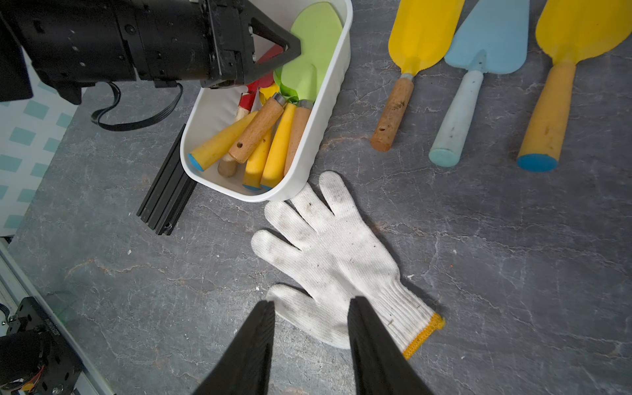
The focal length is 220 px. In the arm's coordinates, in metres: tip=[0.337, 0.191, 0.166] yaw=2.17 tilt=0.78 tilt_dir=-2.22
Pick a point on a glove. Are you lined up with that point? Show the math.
Glove: pixel (339, 261)
Spot straight below the gripper: (354, 281)
Offset right in the picture ≈ -0.016 m
Offset up in the picture ≈ 0.018 m
Picture right, in the arm's axes = (cos(yaw), sin(yaw)) = (cos(2.17), sin(2.17)) = (-0.564, 0.826)
Picture up, in the arm's axes = (-sin(yaw), cos(yaw)) = (-0.826, -0.564)
Move = offset right * picture right + offset up * picture up = -0.016 * (-0.564, 0.826) + 0.018 * (-0.826, -0.564) = (-0.006, -0.023) m
Goal = tip + move = (0.337, 0.191) + (-0.006, -0.023) = (0.331, 0.168) m
Length of the move = sqrt((-0.006)^2 + (-0.023)^2) = 0.024 m
Lined up (within 0.02 m)? 0.024 >= 0.02, so no
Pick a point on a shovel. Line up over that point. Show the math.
Shovel: pixel (488, 48)
Spot straight below the gripper: (354, 281)
Offset right in the picture ≈ 0.153 m
Offset up in the picture ≈ 0.226 m
Picture right, in the arm's axes = (cos(yaw), sin(yaw)) = (cos(2.17), sin(2.17)) = (-0.564, 0.826)
Picture up, in the arm's axes = (-sin(yaw), cos(yaw)) = (-0.826, -0.564)
Move = offset right * picture right + offset up * picture up = 0.153 * (-0.564, 0.826) + 0.226 * (-0.826, -0.564) = (-0.273, -0.001) m
Goal = tip + move = (0.337, 0.191) + (-0.273, -0.001) = (0.064, 0.190) m
Length of the move = sqrt((-0.273)^2 + (-0.001)^2) = 0.273 m
Lined up to begin with (within 0.02 m)? 0.273 >= 0.02, so no
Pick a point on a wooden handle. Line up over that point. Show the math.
Wooden handle: pixel (389, 122)
Spot straight below the gripper: (354, 281)
Offset right in the picture ≈ 0.046 m
Offset up in the picture ≈ 0.150 m
Picture right, in the arm's axes = (cos(yaw), sin(yaw)) = (cos(2.17), sin(2.17)) = (-0.564, 0.826)
Picture up, in the arm's axes = (-sin(yaw), cos(yaw)) = (-0.826, -0.564)
Move = offset right * picture right + offset up * picture up = 0.046 * (-0.564, 0.826) + 0.150 * (-0.826, -0.564) = (-0.150, -0.047) m
Goal = tip + move = (0.337, 0.191) + (-0.150, -0.047) = (0.187, 0.144) m
Length of the move = sqrt((-0.150)^2 + (-0.047)^2) = 0.157 m
Lined up to begin with (within 0.02 m)? 0.157 >= 0.02, so no
